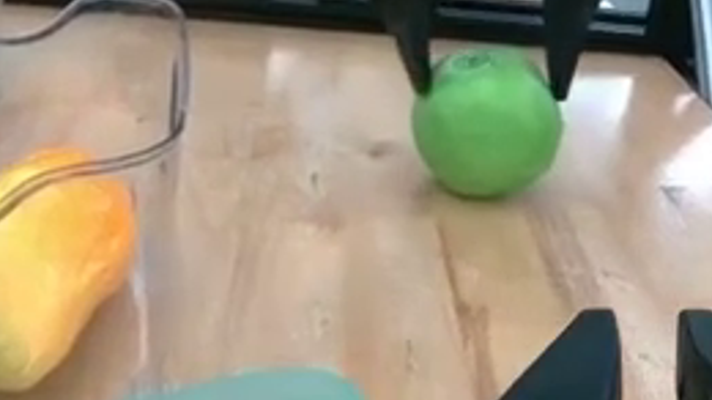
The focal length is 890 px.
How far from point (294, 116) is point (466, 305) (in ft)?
0.698

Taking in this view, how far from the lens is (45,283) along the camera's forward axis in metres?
0.325

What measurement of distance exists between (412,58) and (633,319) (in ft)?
0.575

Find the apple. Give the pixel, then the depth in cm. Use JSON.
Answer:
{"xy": [488, 130], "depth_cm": 45.1}

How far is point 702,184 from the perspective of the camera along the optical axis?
523mm

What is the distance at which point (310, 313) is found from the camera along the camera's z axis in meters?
0.386

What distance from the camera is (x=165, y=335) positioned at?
1.212 feet

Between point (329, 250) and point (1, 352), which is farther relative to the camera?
point (329, 250)

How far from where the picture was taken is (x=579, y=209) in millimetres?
483

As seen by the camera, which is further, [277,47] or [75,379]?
[277,47]

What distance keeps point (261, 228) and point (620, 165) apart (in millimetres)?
230

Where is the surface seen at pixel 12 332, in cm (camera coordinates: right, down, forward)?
(-10.6, 4.2, 31.5)

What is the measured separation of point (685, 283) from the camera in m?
0.421

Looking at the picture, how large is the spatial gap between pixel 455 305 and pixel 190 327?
110 millimetres

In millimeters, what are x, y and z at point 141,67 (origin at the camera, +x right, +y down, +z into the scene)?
(-133, -86, 614)

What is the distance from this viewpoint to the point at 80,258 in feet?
1.117

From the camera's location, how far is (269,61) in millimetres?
644

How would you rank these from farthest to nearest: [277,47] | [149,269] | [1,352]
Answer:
[277,47], [149,269], [1,352]
